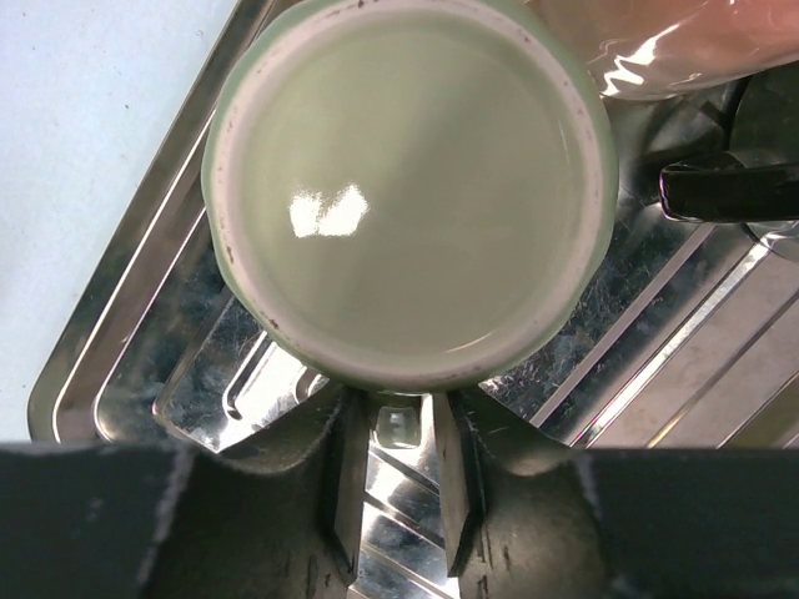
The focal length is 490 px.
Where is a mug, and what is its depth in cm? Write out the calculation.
Pixel: (412, 167)
Edges: (204, 196), (616, 196)
Apparent size = 616 − 204 = 412 px
Real size ≈ 7.9 cm
Distance = focal length × real size / apparent size = 490 × 7.9 / 412 = 9.4 cm
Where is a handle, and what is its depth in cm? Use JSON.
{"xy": [712, 187], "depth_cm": 12.5}
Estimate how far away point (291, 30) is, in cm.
8.8
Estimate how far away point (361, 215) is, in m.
0.094
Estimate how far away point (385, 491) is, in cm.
20.6
